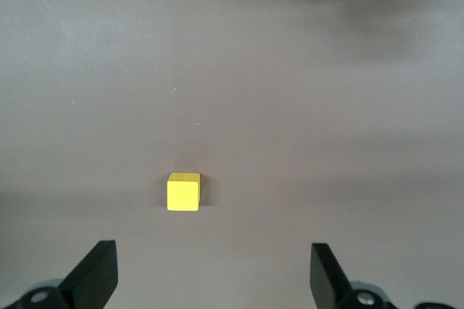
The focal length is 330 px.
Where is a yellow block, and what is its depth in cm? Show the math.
Pixel: (184, 184)
Opposite edges: (183, 173), (183, 210)
Size in pixels = 210 - 173 = 37 px
Real size ≈ 6.0 cm
Depth = focal length · real size / size in pixels = 330 · 6.0 / 37 = 53.5 cm
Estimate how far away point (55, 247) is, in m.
0.599
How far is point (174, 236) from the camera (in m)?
0.594
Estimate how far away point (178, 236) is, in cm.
59.4
